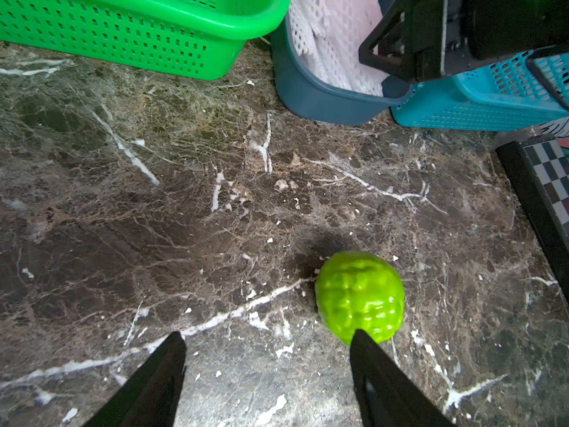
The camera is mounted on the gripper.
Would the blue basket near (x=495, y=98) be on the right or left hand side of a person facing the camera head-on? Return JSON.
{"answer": "left"}

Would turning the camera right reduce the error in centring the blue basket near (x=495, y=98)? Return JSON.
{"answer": "yes"}

